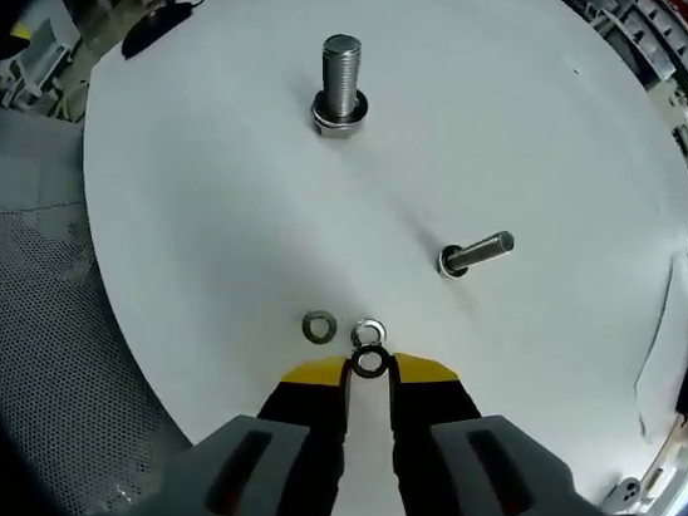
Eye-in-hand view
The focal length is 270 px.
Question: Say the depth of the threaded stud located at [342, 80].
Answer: 11.6cm

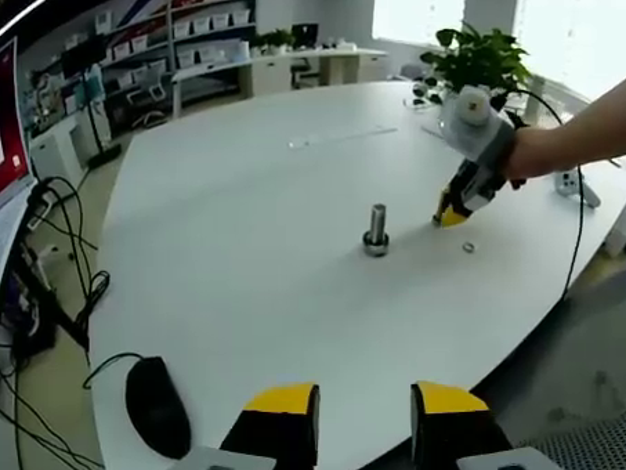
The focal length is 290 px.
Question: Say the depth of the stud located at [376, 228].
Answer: 35.8cm

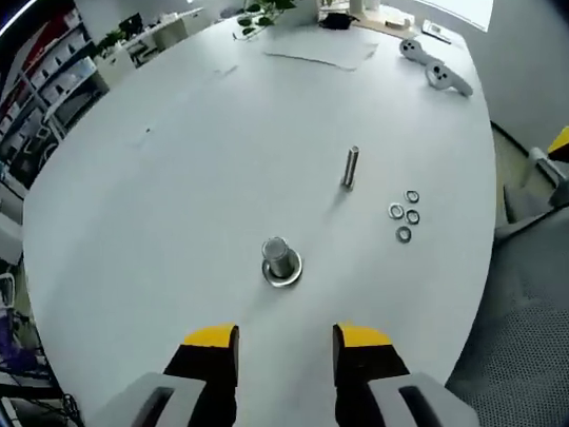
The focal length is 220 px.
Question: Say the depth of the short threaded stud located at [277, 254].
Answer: 15.3cm

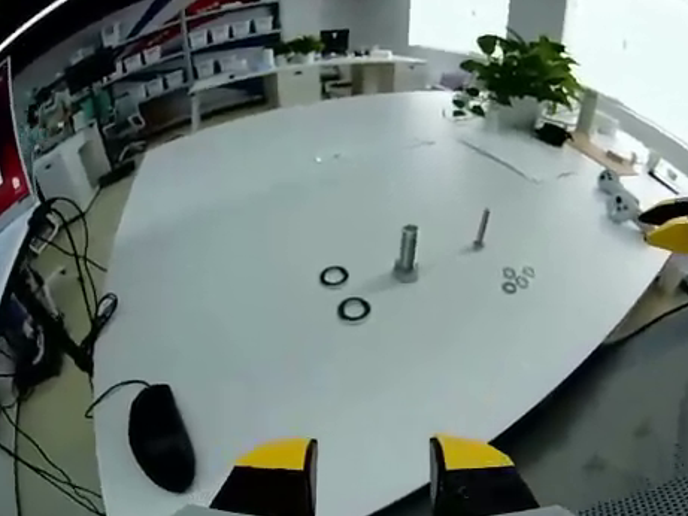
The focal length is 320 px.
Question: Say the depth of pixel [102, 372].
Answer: 29.0cm

